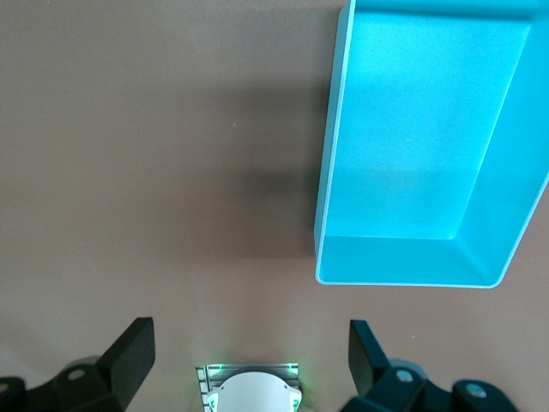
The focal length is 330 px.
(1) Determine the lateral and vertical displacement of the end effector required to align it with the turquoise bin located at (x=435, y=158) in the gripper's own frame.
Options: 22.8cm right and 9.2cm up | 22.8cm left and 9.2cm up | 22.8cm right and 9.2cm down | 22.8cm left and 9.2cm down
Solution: 22.8cm right and 9.2cm up
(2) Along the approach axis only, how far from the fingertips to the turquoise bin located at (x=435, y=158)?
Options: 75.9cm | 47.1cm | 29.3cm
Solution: 29.3cm
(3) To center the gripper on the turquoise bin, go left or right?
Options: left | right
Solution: right
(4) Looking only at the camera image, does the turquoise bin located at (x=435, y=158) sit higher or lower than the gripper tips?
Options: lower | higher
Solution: higher
